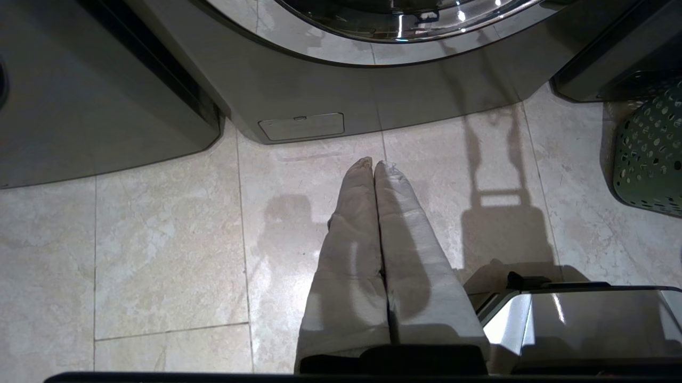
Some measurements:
What distance is the spot at pixel x=102, y=252 from the camera at? -> roughly 30.6 inches
the depth at the spot at pixel x=576, y=65? -> roughly 27.8 inches
How far back from the lens is the spot at pixel x=56, y=203? -> roughly 31.3 inches
Between the spot at pixel x=563, y=130 and the spot at pixel x=102, y=252, what's the distance? -> roughly 42.4 inches
Distance from the spot at pixel x=93, y=258 to the spot at pixel x=576, y=65? -> roughly 43.9 inches
the spot at pixel x=93, y=258 further than 20 inches from cam
Write 1 for yes and 0 for no. -> 1
the depth at the spot at pixel x=614, y=162? -> roughly 29.8 inches
If I'm looking through this camera, how far away is the spot at pixel x=563, y=130? -> roughly 31.0 inches
